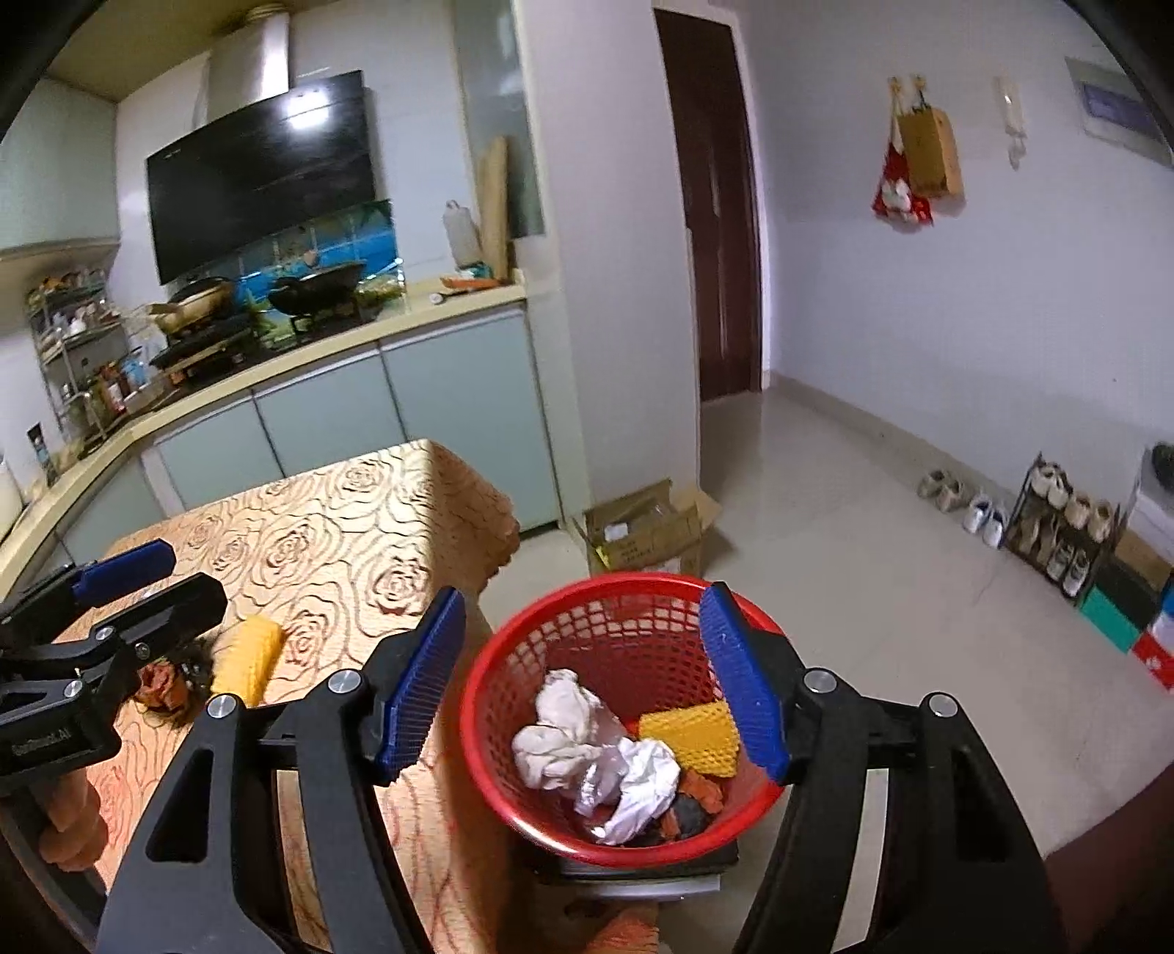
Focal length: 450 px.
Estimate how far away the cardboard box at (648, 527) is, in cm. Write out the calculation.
Physical size ≈ 33.1 cm
Opposite edges: (577, 527), (708, 528)
Size in the image = √((708 - 577)² + (528 - 527)²) = 131 px
Depth = focal length × physical size / size in the image = 450 × 33.1 / 131 = 113.7 cm
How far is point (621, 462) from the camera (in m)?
1.10
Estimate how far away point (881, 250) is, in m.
1.34
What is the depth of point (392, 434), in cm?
110.4
